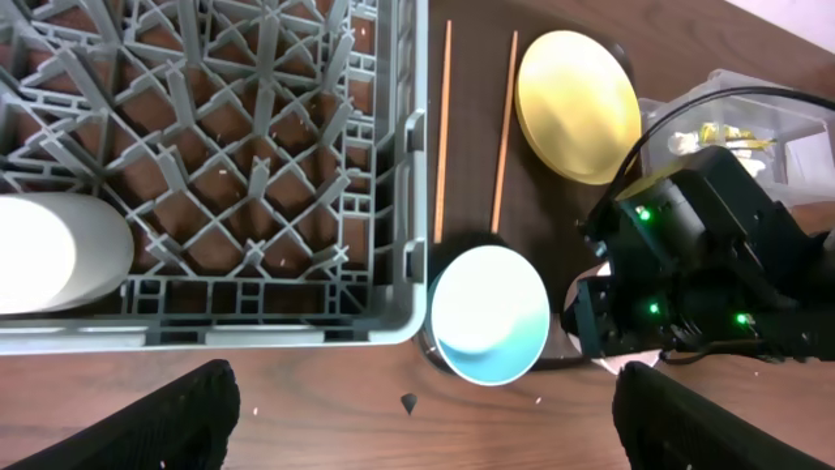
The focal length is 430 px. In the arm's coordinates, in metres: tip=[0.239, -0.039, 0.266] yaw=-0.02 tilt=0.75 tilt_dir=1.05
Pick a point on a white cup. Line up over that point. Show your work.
White cup: at (65, 234)
Going straight down, the gripper lands at: (297, 341)
Gap right in the image ≈ -0.118 m
Gap up in the image ≈ 0.054 m
Image right, in the arm's axes = (cos(yaw), sin(yaw)) = (cos(-0.02), sin(-0.02)) = (1.000, -0.020)
Image up, in the arm's axes = (-sin(yaw), cos(yaw)) = (0.020, 1.000)
Move = gap right * image right + gap up * image up = -0.118 * (1.000, -0.020) + 0.054 * (0.020, 1.000) = (-0.117, 0.056) m
New position = tip + move = (0.239, -0.039) + (-0.117, 0.056) = (0.122, 0.017) m
Length of the move = sqrt((-0.117)^2 + 0.056^2) = 0.130 m
Lined up to begin with (within 0.02 m)? 0.130 >= 0.02, so no
